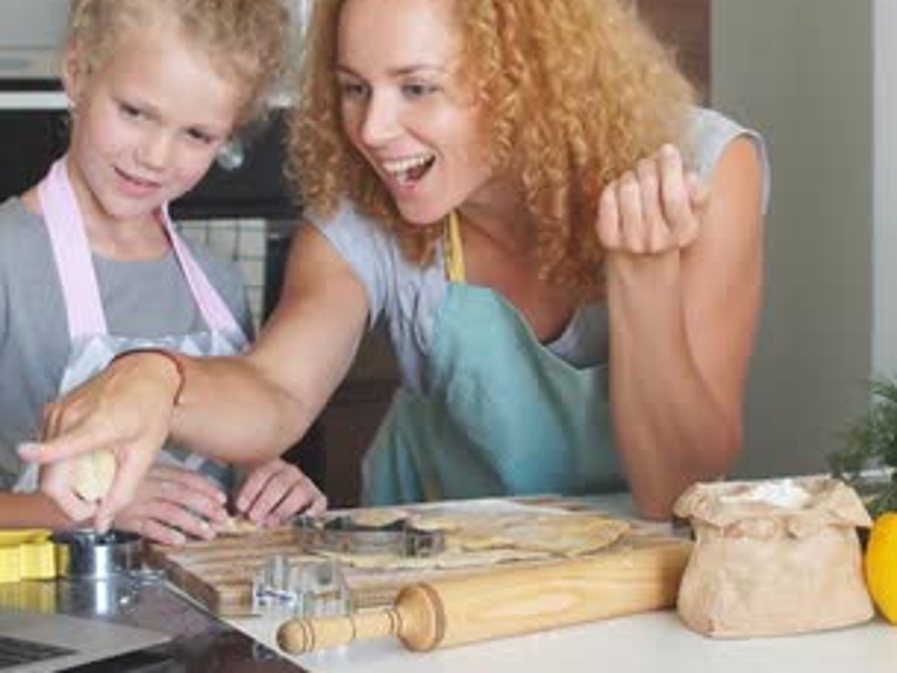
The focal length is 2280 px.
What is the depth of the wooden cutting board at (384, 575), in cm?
164.1
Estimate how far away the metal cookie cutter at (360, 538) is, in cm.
171.0
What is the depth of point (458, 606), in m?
1.498
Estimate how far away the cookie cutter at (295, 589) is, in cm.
155.2
